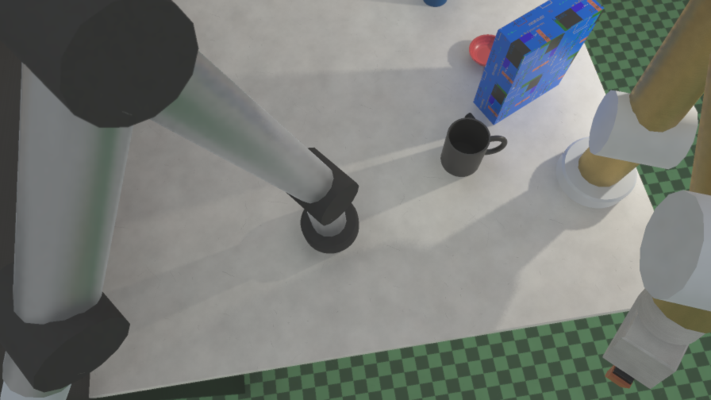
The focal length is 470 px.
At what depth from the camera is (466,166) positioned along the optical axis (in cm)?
79.6

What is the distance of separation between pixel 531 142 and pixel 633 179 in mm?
177

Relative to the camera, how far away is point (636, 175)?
31.09 inches

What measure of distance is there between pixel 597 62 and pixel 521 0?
125.8 centimetres

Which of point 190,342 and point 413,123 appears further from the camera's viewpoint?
point 413,123

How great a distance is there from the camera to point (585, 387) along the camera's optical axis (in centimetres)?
154.9

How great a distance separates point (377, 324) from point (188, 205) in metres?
0.395

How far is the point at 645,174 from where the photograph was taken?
181.5 cm

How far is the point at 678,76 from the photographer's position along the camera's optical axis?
56.6 centimetres

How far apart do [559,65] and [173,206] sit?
0.725 m

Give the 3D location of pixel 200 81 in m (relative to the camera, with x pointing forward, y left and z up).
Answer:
(0.300, 0.099, 0.076)

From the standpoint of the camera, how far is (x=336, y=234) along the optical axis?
2.531 feet

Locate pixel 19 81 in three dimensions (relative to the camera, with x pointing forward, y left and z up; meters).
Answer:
(0.683, 0.491, 0.173)

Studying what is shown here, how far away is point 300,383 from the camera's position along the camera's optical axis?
1591mm

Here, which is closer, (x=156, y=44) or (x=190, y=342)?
(x=156, y=44)

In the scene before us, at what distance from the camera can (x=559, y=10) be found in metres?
0.717

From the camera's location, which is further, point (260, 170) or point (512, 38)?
point (512, 38)
